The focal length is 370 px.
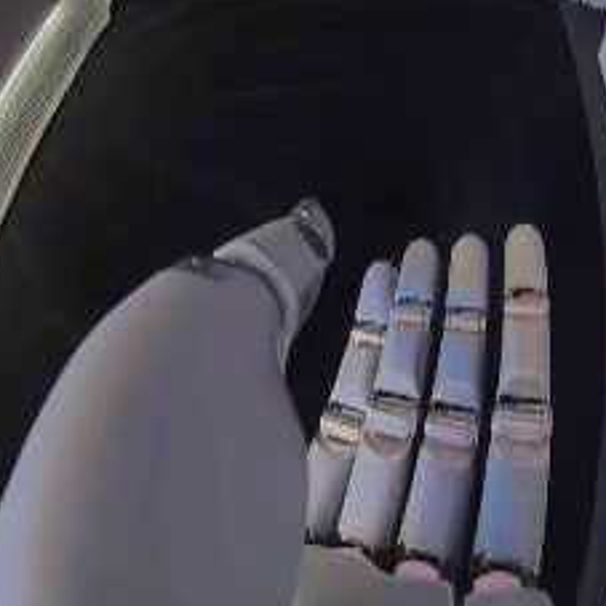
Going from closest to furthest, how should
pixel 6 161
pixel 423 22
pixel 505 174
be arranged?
pixel 505 174
pixel 423 22
pixel 6 161

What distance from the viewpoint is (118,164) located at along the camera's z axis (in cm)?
98.6

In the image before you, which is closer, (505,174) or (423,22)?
(505,174)

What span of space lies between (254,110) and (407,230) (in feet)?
1.600

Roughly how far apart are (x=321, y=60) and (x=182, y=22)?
0.674m

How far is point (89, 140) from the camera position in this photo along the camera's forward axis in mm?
1092

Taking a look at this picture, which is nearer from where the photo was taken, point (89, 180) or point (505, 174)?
point (505, 174)

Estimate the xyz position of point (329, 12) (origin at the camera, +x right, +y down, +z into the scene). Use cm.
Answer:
(9.7, -71.1, 98.3)

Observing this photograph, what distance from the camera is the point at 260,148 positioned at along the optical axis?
2.784 feet

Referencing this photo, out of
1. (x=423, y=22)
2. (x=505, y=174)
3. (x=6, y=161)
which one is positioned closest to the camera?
(x=505, y=174)

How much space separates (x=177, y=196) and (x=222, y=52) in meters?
0.470

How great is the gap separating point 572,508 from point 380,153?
64.1 centimetres

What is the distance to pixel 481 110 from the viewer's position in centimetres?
74.1

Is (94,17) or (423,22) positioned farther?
(94,17)

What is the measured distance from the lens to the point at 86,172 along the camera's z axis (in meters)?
1.028

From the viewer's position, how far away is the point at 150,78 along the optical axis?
1112mm

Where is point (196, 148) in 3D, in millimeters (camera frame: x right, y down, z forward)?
(-279, -336, 910)

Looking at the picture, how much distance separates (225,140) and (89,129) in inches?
25.15

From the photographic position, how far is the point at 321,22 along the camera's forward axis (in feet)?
3.193

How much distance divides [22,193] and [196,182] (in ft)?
2.869

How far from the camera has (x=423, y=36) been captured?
86.1 centimetres

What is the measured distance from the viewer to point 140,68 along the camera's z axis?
1163 millimetres

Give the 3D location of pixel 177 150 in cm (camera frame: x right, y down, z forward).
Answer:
(-33.8, -34.1, 92.7)
